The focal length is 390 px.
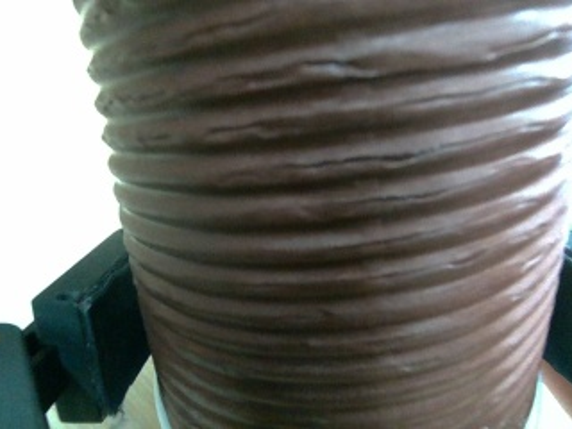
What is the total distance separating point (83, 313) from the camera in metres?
0.062

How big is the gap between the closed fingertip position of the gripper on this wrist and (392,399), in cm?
6.1

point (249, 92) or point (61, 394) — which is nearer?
point (249, 92)

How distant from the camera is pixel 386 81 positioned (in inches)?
1.65

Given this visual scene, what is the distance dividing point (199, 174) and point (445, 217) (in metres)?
0.031

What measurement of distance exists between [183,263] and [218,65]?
2.6 cm

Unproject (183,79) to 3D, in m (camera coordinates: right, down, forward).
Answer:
(-0.012, -0.016, 0.045)

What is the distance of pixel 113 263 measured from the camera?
0.072 metres

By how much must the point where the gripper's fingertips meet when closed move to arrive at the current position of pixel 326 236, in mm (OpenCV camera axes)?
(-10, -4, -65)

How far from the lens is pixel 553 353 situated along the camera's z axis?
0.074 m

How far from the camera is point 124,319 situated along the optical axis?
0.236 ft

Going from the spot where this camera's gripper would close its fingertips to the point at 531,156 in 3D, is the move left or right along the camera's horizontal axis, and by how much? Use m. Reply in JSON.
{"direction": "right", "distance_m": 0.017}

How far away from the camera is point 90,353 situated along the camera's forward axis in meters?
0.064

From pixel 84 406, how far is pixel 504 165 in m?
0.075

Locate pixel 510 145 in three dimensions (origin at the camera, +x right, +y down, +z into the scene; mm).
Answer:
(28, -9, 47)

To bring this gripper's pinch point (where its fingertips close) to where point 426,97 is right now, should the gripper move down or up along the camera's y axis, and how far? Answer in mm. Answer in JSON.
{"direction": "up", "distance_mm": 20}

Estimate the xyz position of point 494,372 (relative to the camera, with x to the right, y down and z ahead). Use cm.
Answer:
(3.2, 2.4, 5.7)

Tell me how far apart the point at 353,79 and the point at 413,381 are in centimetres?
4.1

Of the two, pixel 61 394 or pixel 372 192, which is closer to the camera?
pixel 372 192

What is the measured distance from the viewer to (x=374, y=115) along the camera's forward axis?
0.043 metres

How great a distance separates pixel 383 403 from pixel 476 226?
0.028 metres

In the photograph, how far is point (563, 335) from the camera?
0.235 feet

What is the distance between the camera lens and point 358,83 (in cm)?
4.2

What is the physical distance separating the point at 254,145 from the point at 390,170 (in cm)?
1.6

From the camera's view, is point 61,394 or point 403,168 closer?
point 403,168
